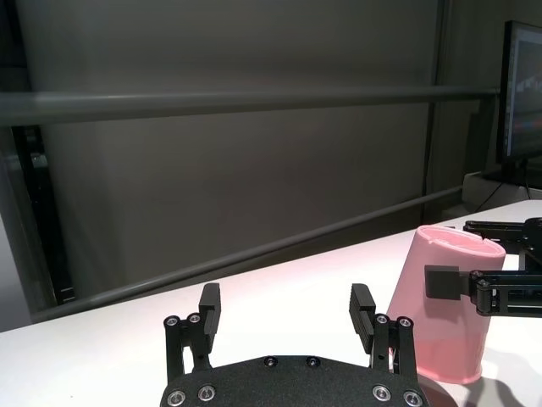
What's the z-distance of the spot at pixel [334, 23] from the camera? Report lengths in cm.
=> about 98.2cm
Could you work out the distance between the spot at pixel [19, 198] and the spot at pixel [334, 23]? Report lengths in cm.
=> about 91.8cm
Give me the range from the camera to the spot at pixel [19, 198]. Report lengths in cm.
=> about 55.3cm
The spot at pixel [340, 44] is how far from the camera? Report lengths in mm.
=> about 1012mm
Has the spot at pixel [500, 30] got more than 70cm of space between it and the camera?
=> yep
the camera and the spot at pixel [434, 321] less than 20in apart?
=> yep
